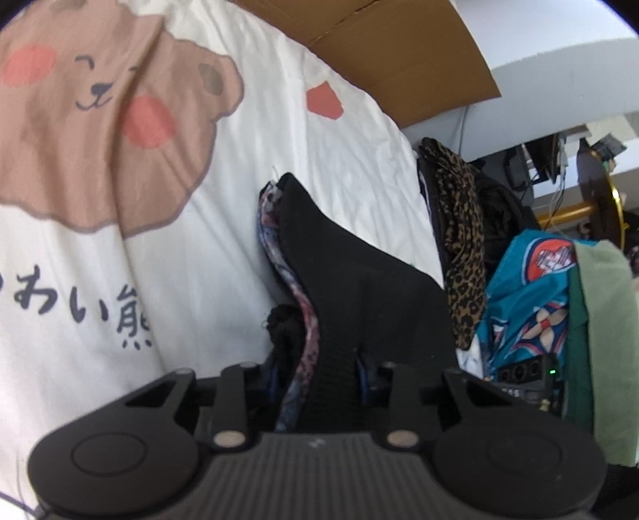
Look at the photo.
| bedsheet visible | Yep |
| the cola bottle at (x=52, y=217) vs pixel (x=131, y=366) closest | Cola bottle not visible |
